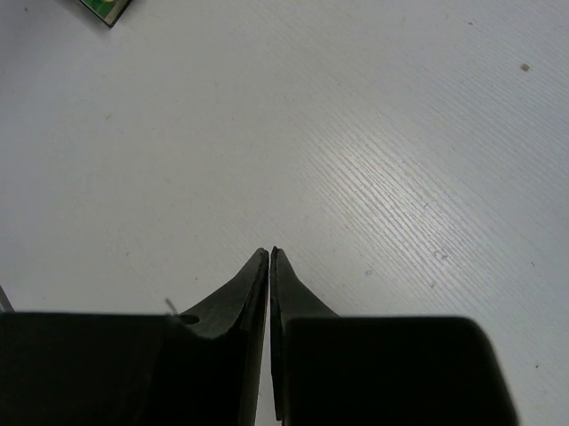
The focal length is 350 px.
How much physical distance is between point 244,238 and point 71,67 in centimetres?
28.4

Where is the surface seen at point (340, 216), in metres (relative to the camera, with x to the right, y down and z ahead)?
(0.045, -0.001, 0.281)

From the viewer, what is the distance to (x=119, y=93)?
0.358m

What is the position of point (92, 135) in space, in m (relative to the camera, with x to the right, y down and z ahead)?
(-0.200, -0.086, 0.359)

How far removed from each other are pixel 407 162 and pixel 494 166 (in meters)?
0.062

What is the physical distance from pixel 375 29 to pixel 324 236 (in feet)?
0.602

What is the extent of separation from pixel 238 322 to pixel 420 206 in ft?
0.742

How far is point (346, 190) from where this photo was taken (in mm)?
283

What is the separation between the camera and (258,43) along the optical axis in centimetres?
32.4

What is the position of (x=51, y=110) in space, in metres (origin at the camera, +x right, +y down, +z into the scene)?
(-0.257, -0.119, 0.378)

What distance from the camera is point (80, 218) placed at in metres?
0.347

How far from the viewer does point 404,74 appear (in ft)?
0.935

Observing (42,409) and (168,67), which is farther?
(168,67)

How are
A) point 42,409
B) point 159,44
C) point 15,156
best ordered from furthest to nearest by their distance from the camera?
point 15,156
point 159,44
point 42,409

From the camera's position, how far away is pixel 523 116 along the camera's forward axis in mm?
258

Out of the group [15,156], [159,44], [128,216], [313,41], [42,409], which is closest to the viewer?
[42,409]

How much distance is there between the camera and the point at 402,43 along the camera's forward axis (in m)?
0.289

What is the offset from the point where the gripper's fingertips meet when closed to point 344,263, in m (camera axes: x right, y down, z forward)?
(0.053, 0.019, 0.126)

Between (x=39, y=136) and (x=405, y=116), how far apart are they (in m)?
0.379

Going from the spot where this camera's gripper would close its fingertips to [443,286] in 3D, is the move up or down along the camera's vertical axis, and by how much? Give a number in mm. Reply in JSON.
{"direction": "down", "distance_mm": 33}

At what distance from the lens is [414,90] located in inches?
11.05

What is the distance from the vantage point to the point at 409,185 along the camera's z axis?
0.271 metres

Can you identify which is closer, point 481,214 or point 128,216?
point 481,214

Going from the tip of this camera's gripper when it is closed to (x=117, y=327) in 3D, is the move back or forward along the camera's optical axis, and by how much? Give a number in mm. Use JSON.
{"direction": "back", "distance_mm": 116}

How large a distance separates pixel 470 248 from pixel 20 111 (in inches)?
18.88

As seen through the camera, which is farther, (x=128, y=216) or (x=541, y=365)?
(x=128, y=216)

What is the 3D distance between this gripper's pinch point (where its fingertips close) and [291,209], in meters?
0.145
